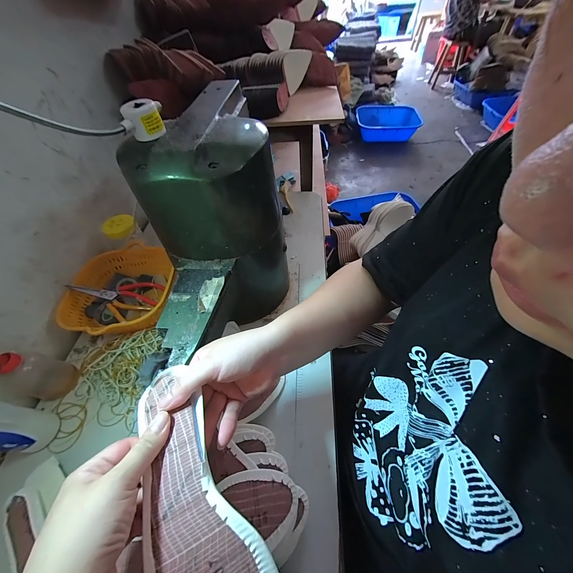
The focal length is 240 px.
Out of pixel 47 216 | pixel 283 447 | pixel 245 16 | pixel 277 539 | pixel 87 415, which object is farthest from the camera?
pixel 245 16

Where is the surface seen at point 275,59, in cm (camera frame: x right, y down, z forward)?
(-3.1, -62.9, 67.3)

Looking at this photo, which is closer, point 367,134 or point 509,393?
point 509,393

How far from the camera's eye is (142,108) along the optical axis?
284 millimetres

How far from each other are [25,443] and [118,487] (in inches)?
12.88

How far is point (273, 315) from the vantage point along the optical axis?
516 millimetres

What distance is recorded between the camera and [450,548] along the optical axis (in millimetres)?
157

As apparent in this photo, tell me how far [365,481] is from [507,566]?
0.658 ft

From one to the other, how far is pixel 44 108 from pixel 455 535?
808 millimetres

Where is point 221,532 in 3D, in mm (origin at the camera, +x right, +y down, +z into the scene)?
(-48, 181, 178)

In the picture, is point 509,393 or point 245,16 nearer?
point 509,393

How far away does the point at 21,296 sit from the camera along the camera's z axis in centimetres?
41.5

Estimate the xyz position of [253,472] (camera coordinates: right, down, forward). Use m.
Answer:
(-0.039, 0.217, 0.283)

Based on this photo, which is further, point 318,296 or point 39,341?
point 39,341

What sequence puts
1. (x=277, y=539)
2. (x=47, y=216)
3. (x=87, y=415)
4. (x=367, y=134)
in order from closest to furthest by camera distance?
(x=277, y=539) < (x=87, y=415) < (x=47, y=216) < (x=367, y=134)

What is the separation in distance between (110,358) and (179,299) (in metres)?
0.225

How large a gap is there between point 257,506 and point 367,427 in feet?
0.513

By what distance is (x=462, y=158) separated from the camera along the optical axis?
6.444 ft

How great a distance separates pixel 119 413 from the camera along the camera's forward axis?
40.8 cm

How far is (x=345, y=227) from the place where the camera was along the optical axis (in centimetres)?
114.0

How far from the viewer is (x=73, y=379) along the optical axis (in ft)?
1.471

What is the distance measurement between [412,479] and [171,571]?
195 millimetres

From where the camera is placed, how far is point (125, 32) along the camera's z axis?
624 mm
